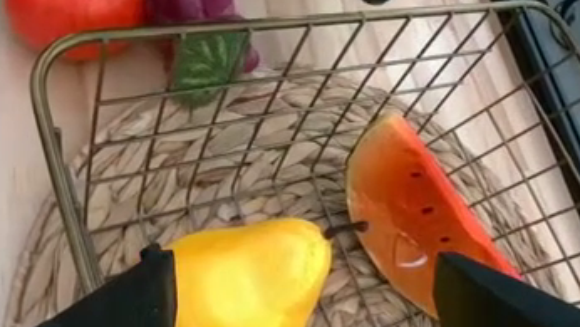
Q1. In three-dimensional space, how far apart are pixel [446, 260] and pixel [208, 322]?
A1. About 5.3 inches, straight-line.

Q2. Depth to pixel [262, 233], please.
A2. Looks like 9.4 inches.

Q3. What's the camera's distance to pixel [208, 322]?
A3. 8.5 inches or so.

Q4. How far apart, point to point, are pixel [532, 314] and pixel [17, 19]?
A4. About 11.4 inches, straight-line.

Q5. Estimate the camera's range to pixel [84, 36].
A5. Somewhere near 6.9 inches.

Q6. How far are pixel [262, 233] and pixel [84, 36] from each other?
A6. 4.4 inches

Q7. Depth to pixel [287, 133], please.
A7. 14.1 inches or so.

Q8. I'd like the distance from the camera to pixel [446, 260].
A8. Around 4.1 inches.

